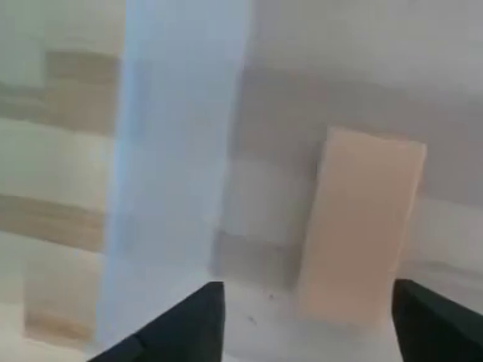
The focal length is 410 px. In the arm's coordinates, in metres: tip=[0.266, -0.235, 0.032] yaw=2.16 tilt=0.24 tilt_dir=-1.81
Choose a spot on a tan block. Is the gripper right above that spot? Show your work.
Tan block: at (359, 226)
Going straight down, the gripper lands at: (320, 267)
Gap right in the picture ≈ 0.012 m
Gap up in the picture ≈ 0.015 m
Picture right, in the arm's axes = (cos(yaw), sin(yaw)) = (cos(2.16), sin(2.16)) = (-0.556, 0.831)
Picture up, in the arm's axes = (-sin(yaw), cos(yaw)) = (-0.831, -0.556)
Move = gap right × picture right + gap up × picture up = 0.012 × (-0.556, 0.831) + 0.015 × (-0.831, -0.556) = (-0.019, 0.002) m
Goal = tip + move = (0.266, -0.235) + (-0.019, 0.002) = (0.247, -0.233) m
Distance to move = √((-0.019)² + 0.002²) = 0.019 m
Lined up (within 0.02 m)? 0.019 < 0.02, so yes
